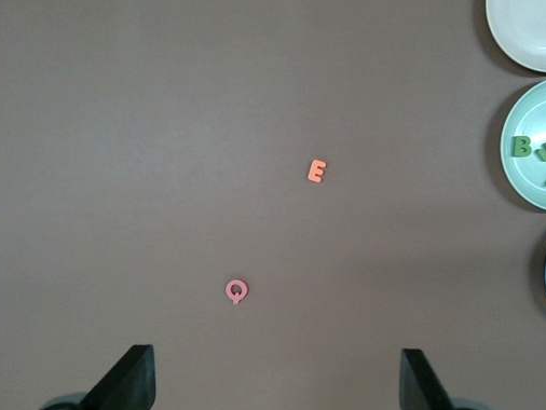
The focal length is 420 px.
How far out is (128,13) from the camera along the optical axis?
2.116ft

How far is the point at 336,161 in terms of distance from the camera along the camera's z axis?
24.85 inches

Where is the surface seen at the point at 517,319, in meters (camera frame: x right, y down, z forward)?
(0.383, 0.180, 0.622)

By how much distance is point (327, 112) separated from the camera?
62.7cm

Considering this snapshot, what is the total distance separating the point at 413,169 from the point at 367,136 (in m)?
0.087

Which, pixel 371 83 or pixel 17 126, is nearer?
pixel 371 83

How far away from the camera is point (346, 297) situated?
64.5 cm

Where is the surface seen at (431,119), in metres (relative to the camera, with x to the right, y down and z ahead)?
(0.238, -0.129, 0.613)

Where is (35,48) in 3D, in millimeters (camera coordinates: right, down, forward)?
(-360, -238, 663)

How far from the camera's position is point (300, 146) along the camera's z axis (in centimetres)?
63.5

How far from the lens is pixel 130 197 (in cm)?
66.7

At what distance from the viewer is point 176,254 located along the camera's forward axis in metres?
0.667

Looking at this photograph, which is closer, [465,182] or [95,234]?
[465,182]

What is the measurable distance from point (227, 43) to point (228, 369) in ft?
1.664

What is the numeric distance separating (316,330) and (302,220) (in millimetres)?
176

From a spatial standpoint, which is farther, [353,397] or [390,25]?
[353,397]

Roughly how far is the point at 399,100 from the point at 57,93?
52.1 cm

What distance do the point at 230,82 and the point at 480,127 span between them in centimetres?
38.3

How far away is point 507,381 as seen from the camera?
0.631m

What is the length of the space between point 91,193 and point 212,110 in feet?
0.755

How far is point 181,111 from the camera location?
64.8 centimetres
